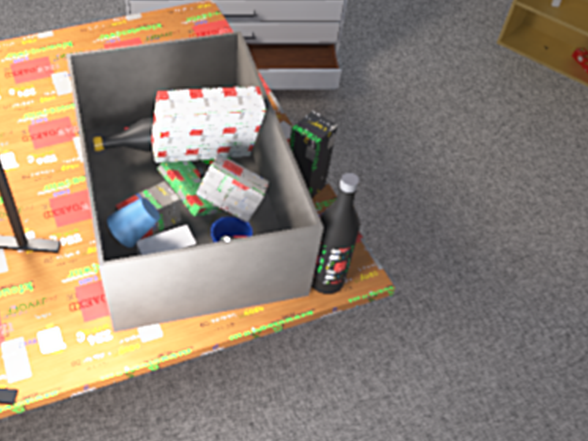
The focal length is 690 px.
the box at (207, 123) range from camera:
1.4 m
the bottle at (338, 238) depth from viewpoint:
1.3 m
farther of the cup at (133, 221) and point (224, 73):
point (224, 73)
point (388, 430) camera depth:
2.0 m
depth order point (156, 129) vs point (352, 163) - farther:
point (352, 163)
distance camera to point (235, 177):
1.4 m
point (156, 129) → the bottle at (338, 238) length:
0.5 m
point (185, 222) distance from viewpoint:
1.5 m
